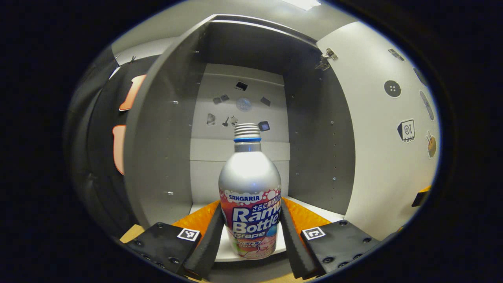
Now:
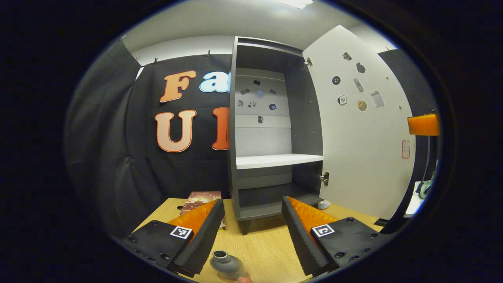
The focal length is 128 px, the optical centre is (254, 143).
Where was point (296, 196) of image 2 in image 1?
hidden
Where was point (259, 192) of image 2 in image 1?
hidden
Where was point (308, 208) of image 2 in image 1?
on the gripper
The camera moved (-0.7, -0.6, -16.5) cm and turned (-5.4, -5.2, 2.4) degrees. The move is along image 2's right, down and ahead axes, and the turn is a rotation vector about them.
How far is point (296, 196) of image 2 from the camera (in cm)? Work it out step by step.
Match in image 1: hidden, so can't triangulate
Depth by eye ≈ 45.0 cm
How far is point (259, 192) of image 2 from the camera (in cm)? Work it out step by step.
Match in image 1: hidden, so can't triangulate
Depth by eye ≈ 54.2 cm
